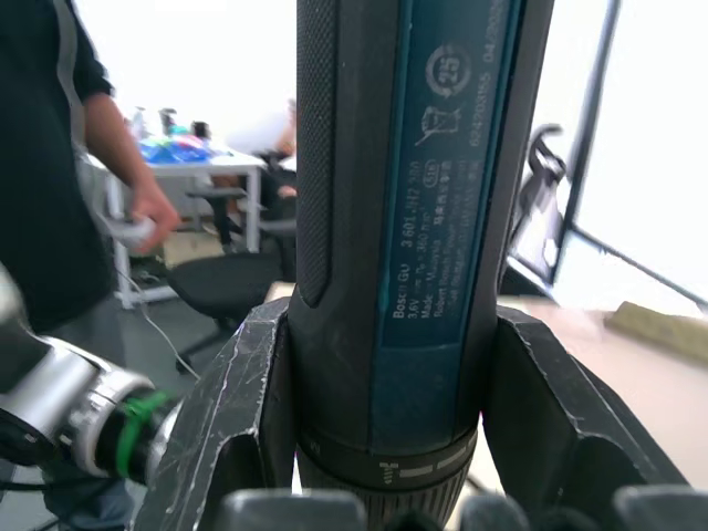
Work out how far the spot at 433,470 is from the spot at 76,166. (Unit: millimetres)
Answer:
Close to 710 mm.
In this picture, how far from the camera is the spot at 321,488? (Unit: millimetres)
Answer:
I'd say 82 mm.
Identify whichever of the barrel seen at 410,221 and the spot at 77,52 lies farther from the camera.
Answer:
That's the spot at 77,52.
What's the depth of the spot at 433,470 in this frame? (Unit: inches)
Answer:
About 3.1 in from the camera.
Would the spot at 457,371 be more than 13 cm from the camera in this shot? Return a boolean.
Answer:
false
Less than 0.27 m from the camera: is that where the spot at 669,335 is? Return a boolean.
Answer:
false
